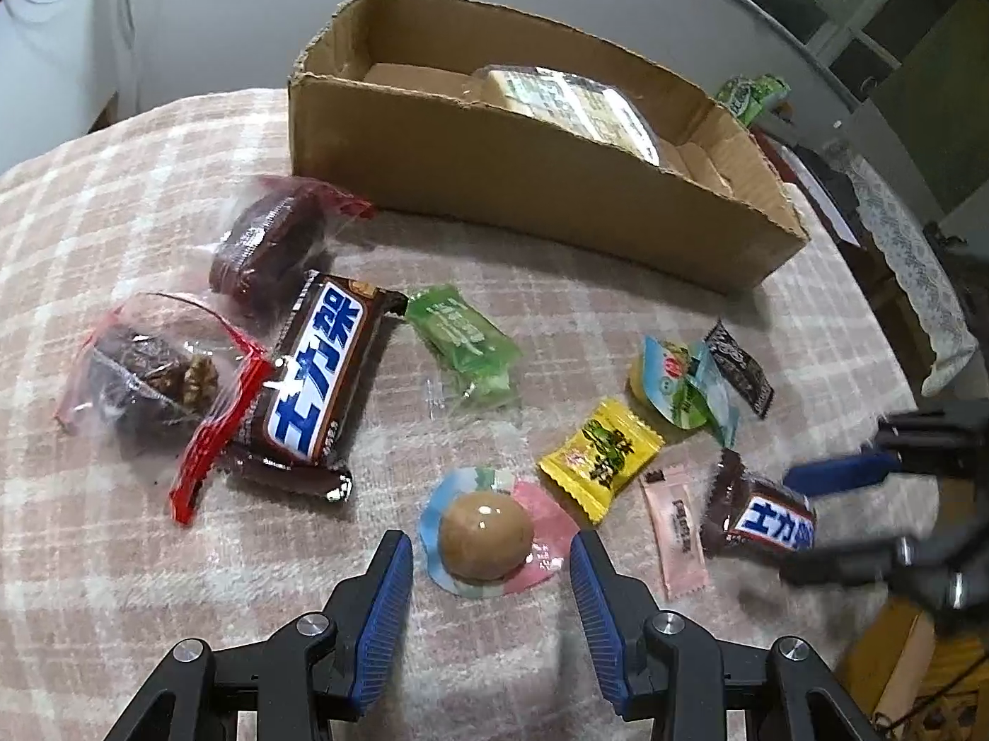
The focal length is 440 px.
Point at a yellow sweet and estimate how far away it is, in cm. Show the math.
Position in the image: (601, 451)
Opposite edges: (573, 435), (628, 484)
Size in pixels = sqrt((628 - 573)^2 + (484 - 435)^2) = 74 px
Physical size ≈ 2.6 cm
Depth = focal length * physical size / size in pixels = 440 * 2.6 / 74 = 15.5 cm
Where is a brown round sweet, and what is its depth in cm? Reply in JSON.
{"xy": [484, 536], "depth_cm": 12.0}
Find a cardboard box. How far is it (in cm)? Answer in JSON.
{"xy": [516, 172], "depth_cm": 14.5}
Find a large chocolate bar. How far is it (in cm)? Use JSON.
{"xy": [318, 377], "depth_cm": 11.6}
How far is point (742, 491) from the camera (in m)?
0.149
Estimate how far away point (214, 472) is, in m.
0.113
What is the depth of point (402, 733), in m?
0.103
